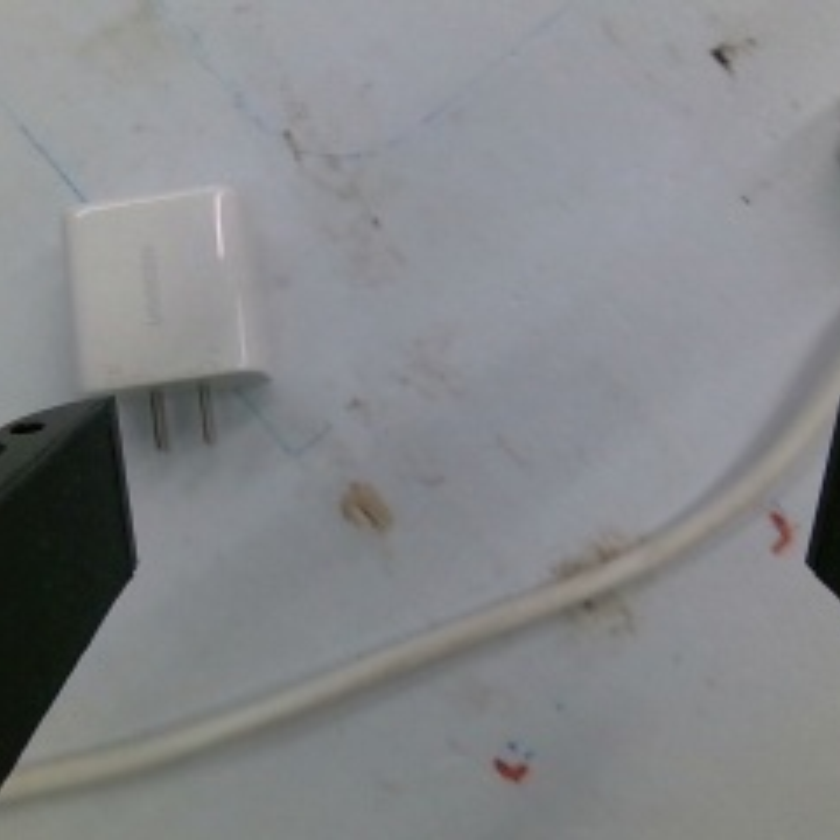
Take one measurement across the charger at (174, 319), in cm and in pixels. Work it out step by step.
Real span ≈ 4.3 cm
Endpoints: (78, 331), (252, 311)
Span in pixels = √((252 − 78)² + (331 − 311)²) = 175 px
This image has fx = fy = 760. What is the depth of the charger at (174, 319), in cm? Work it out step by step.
Distance = focal length × real span ÷ span in pixels = 760 × 4.3 ÷ 175 = 18.7 cm
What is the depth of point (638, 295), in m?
0.213
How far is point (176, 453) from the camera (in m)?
0.211
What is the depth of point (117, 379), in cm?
18.6
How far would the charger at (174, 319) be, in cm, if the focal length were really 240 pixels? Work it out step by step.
Distance = focal length × real span ÷ span in pixels = 240 × 4.3 ÷ 175 = 5.9 cm
